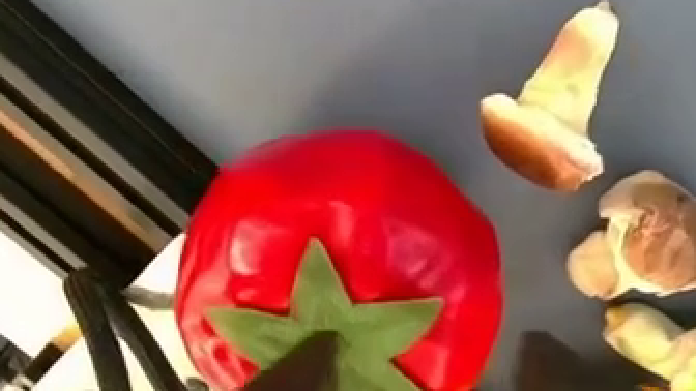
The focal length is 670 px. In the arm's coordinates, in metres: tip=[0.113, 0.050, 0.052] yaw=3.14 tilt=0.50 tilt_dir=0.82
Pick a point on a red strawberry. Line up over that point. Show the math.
Red strawberry: at (342, 284)
Going straight down, the gripper lands at: (447, 280)
Error right in the image ~ -0.018 m
Error up in the image ~ 0.001 m
Image right, in the arm's axes = (cos(yaw), sin(yaw)) = (cos(3.14), sin(3.14)) = (-1.000, 0.002)
Image up, in the arm's axes = (-sin(yaw), cos(yaw)) = (-0.002, -1.000)
Move = error right * image right + error up * image up = -0.018 * (-1.000, 0.002) + 0.001 * (-0.002, -1.000) = (0.018, -0.001) m
Target = tip + move = (0.113, 0.050) + (0.018, -0.001) = (0.131, 0.049) m
Distance to move = sqrt(0.018**2 + (-0.001)**2) = 0.018 m
Already lined up (within 0.02 m)? 0.018 < 0.02, so yes
